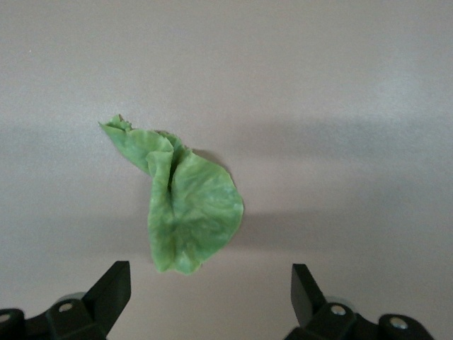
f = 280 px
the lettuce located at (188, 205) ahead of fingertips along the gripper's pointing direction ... 7.0 centimeters
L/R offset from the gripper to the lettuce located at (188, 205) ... 2.4 centimeters to the left
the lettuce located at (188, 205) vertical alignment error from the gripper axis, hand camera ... 2.9 centimeters up
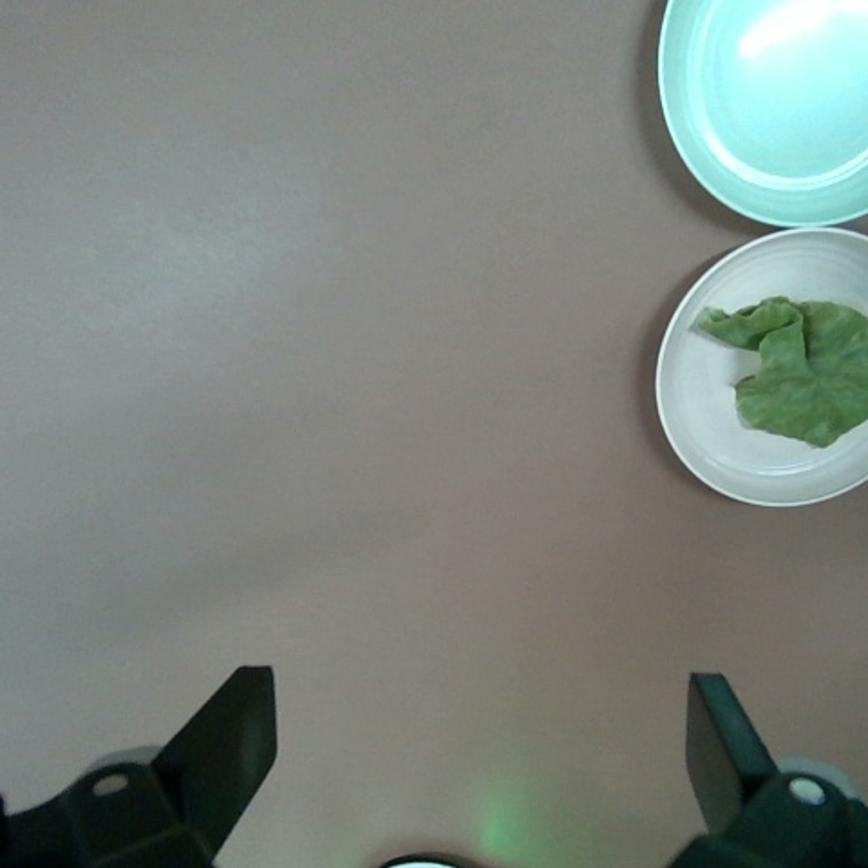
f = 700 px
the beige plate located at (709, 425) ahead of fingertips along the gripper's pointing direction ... 35.5 centimeters
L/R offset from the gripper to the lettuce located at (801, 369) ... 20.1 centimeters to the right
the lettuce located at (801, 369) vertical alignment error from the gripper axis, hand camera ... 8.4 centimeters up
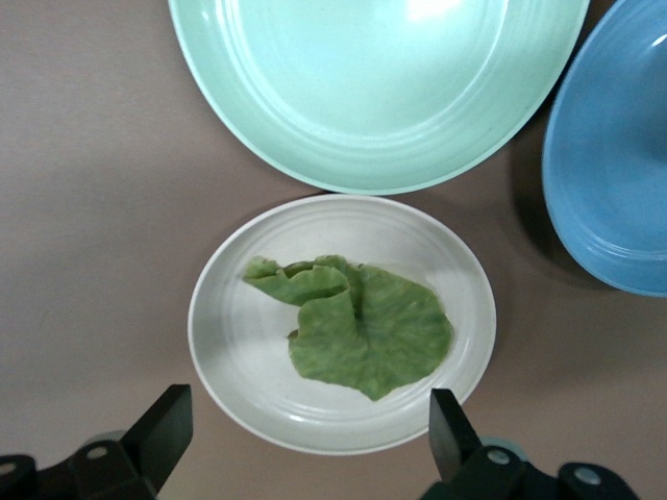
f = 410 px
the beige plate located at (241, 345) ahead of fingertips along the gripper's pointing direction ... 11.7 centimeters
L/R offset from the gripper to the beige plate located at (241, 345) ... 5.7 centimeters to the left
